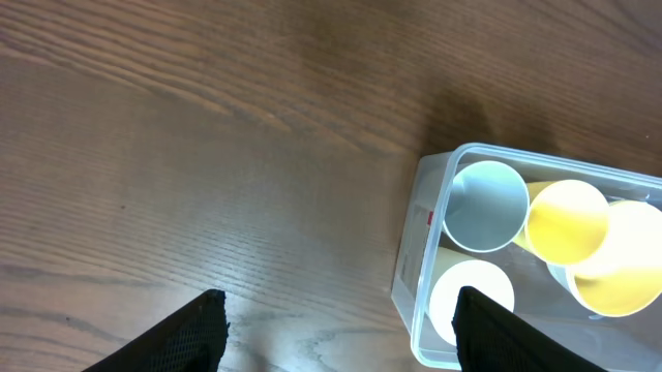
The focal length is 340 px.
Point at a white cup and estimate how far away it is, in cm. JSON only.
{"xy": [488, 199], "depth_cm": 32.0}
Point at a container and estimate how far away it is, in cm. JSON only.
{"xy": [617, 341], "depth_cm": 41.6}
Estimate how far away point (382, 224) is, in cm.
35.9
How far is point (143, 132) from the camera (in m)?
0.318
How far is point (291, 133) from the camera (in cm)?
33.7
